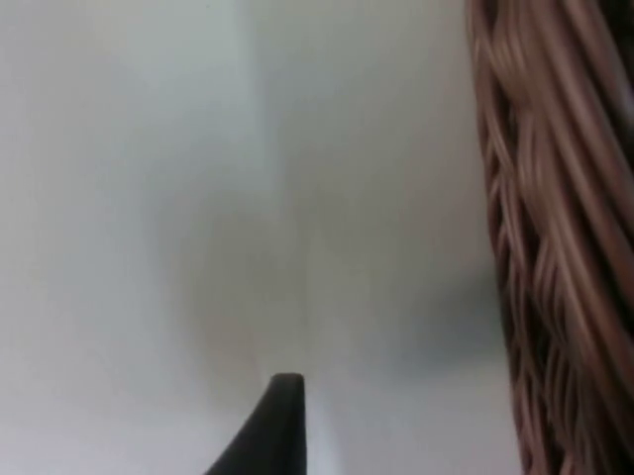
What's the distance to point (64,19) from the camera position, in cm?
Its depth is about 11.7 cm.
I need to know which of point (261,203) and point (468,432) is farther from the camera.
Point (468,432).
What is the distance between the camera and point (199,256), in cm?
Roughly 13.0 cm from the viewpoint.
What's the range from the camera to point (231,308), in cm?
Approximately 13.3 cm.
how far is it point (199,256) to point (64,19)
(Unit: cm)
I get 5.3 cm.
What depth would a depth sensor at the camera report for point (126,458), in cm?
That's 13.1 cm.
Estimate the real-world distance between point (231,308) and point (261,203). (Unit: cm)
Close to 2.4 cm.
